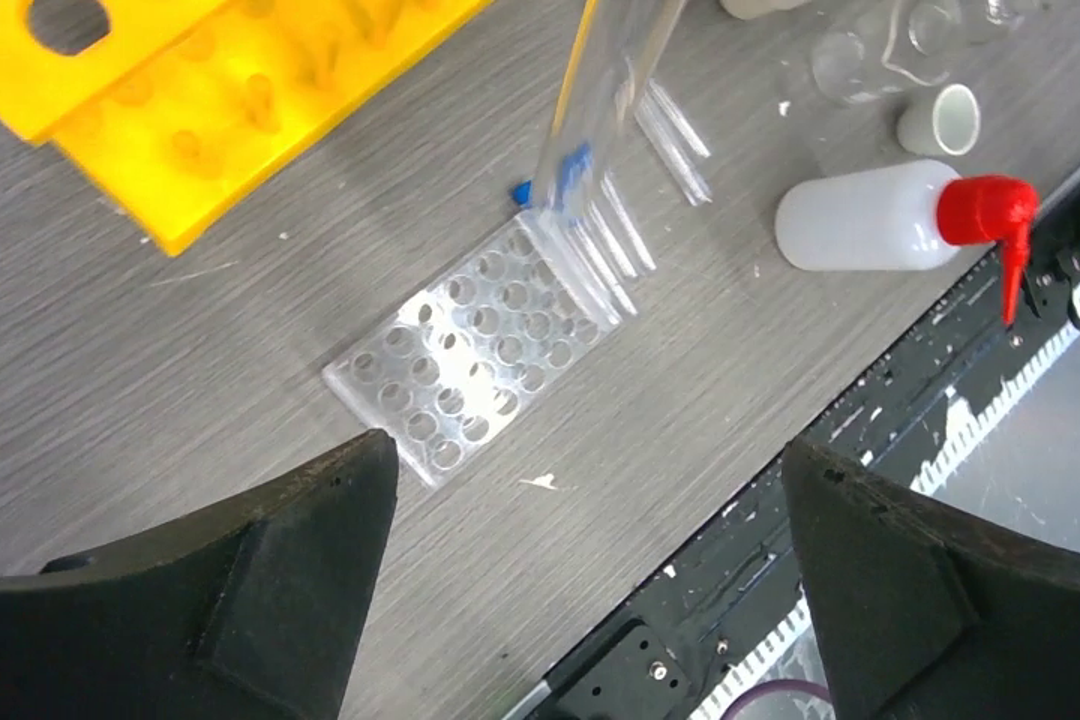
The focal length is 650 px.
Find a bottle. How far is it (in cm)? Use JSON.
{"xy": [887, 218], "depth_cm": 34.0}
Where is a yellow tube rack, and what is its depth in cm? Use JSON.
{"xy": [216, 81], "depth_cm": 27.5}
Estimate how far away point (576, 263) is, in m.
0.36
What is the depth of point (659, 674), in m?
0.42
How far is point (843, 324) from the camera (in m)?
0.46
